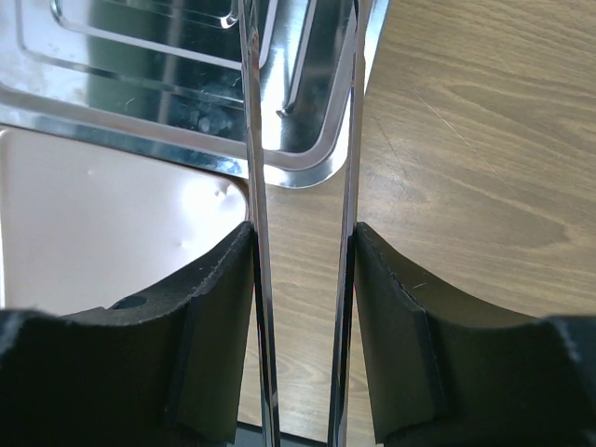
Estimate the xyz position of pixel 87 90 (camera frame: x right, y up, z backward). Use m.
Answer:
(-0.141, 0.089, -0.236)

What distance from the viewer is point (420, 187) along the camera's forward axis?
0.798 ft

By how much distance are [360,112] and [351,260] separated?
13.3 cm

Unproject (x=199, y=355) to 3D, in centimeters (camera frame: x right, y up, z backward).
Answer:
(-2.0, -2.6, -7.2)

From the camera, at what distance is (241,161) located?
0.790 feet

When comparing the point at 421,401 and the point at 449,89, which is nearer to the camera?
the point at 421,401

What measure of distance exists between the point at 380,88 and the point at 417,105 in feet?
0.086

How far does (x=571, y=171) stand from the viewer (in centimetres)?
23.7

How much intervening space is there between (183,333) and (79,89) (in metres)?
0.238

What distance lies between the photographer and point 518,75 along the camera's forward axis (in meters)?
0.224

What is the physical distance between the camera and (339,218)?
0.252m

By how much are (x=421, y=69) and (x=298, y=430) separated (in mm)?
285

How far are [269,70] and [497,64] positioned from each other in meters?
0.142

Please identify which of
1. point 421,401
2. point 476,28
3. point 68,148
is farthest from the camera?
point 68,148

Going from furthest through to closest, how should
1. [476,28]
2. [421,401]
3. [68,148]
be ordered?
[68,148] > [476,28] > [421,401]

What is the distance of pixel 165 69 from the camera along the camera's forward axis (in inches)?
9.08

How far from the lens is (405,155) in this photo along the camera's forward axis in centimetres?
23.9

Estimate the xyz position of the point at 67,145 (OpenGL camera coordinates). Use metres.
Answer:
(-0.158, 0.054, -0.243)

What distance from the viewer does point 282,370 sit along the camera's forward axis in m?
0.283

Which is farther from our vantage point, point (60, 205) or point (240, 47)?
point (60, 205)

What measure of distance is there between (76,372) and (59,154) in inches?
10.19

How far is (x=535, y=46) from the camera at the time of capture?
0.220 metres

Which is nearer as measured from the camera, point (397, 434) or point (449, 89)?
point (397, 434)
